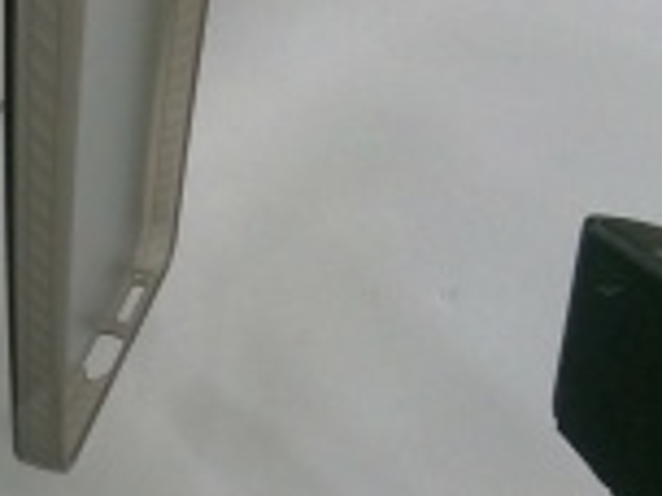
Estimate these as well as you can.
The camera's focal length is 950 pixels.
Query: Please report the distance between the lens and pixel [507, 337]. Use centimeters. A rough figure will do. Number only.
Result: 26
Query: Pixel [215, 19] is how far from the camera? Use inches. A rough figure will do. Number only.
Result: 14
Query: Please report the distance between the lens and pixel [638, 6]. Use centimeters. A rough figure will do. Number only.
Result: 33
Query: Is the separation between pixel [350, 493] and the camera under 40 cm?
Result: yes
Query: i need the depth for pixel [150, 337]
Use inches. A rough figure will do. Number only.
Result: 11
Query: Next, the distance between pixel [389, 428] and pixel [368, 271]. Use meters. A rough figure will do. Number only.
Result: 0.05
